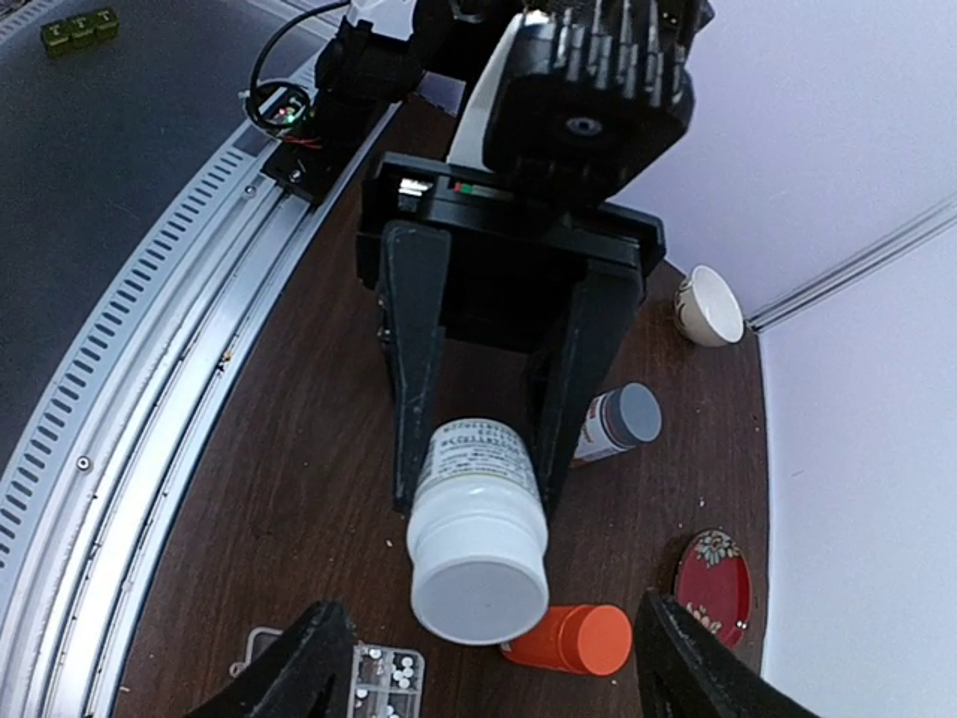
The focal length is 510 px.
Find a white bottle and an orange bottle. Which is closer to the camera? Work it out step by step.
White bottle: pixel (476, 539), depth ≈ 9.7 cm
Orange bottle: pixel (579, 639), depth ≈ 29.7 cm
Comparison: 9.7 < 29.7
Closer to the camera: white bottle
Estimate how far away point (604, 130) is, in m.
0.089
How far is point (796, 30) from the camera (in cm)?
44.9
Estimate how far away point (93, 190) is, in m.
0.328
